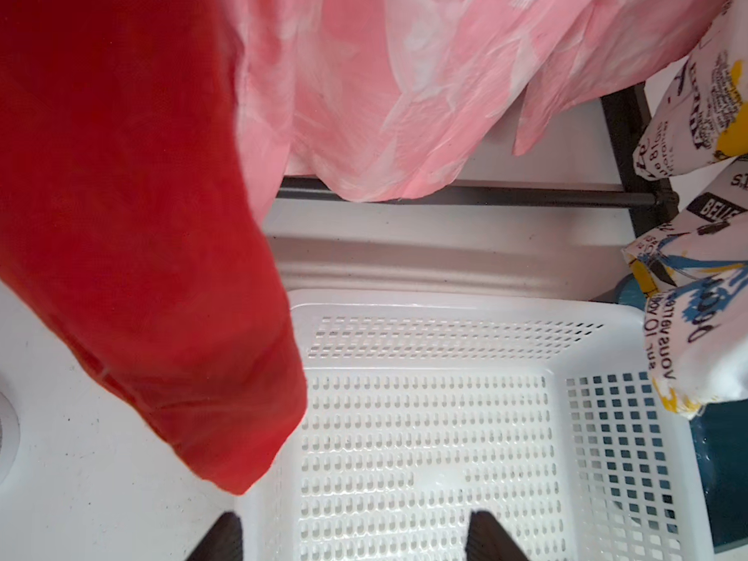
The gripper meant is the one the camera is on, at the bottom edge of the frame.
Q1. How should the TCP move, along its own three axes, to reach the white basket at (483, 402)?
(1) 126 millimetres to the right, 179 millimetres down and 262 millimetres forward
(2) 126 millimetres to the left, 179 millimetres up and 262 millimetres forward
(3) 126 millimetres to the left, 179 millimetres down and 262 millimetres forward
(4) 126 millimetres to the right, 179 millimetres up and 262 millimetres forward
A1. (1)

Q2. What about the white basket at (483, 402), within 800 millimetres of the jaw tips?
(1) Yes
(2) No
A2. (1)

